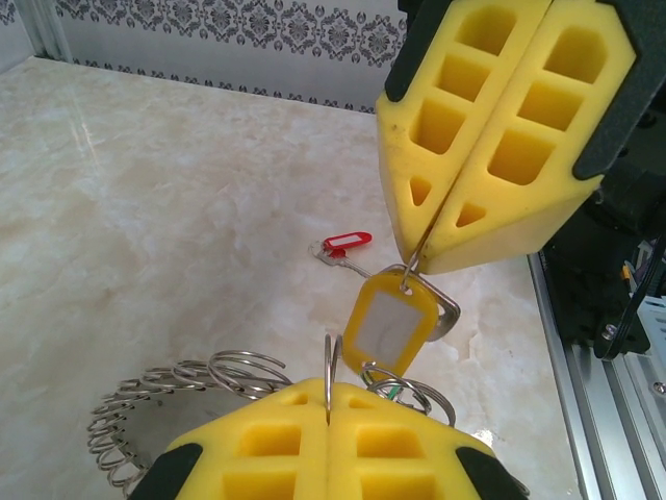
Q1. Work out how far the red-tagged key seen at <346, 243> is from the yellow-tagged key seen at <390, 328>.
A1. 27.3 centimeters

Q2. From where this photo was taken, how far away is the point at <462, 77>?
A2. 9.3 centimeters

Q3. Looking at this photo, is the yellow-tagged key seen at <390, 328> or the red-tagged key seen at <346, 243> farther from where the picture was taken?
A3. The red-tagged key

